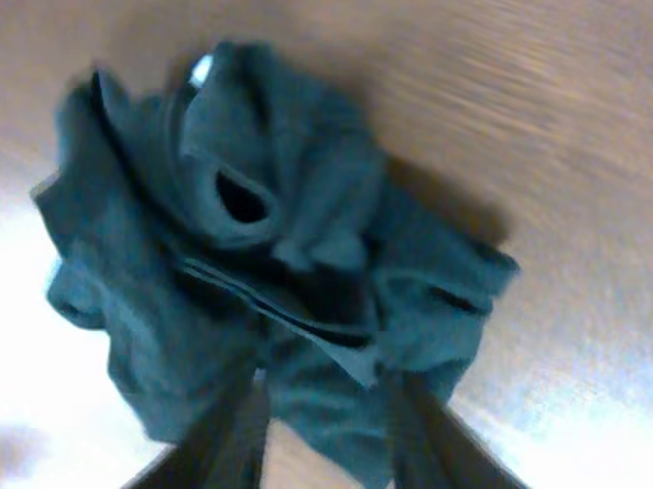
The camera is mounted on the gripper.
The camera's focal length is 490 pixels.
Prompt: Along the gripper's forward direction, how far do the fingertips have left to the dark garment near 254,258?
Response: Roughly 5in.

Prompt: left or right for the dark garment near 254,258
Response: Should be left.

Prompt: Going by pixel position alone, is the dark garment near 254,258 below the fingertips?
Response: No.

